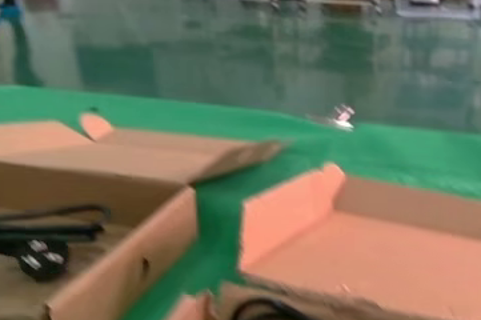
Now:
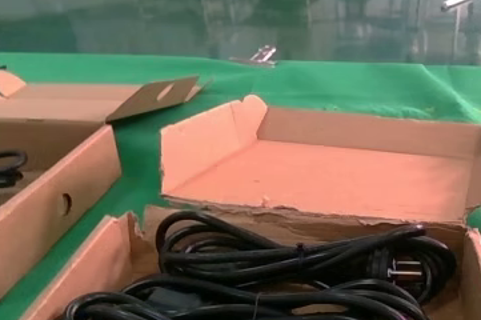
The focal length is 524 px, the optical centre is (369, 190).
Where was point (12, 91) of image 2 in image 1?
[100, 135]
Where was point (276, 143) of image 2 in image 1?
[353, 216]
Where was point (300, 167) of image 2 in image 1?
[378, 248]
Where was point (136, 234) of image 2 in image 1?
[211, 313]
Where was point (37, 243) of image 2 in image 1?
[112, 309]
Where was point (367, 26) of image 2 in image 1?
[431, 76]
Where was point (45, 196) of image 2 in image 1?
[126, 262]
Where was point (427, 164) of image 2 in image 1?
out of view
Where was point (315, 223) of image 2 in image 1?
out of view
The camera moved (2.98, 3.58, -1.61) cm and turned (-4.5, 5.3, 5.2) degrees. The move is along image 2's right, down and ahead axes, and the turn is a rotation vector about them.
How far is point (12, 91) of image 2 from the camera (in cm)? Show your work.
Match in image 1: (100, 135)
Lens distortion: too large to triangulate
Depth by eye ~ 64.4 cm
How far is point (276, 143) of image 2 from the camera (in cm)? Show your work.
Match in image 1: (353, 216)
Lens distortion: small
With the camera's turn undone = (353, 216) rotated by (4.5, -5.3, -5.2) degrees = (305, 178)
Disparity in y = 178 - 143 = 35 px
Pixels from centre = 178 - 190 = -12 px
Depth = (focal length * move down - pixels from centre * move ahead) / disparity = (524 * 3.58 - (-12) * (-1.61)) / 35 = (1875.92 - 19.32) / 35 = 1856.6 / 35 = 53.0 cm
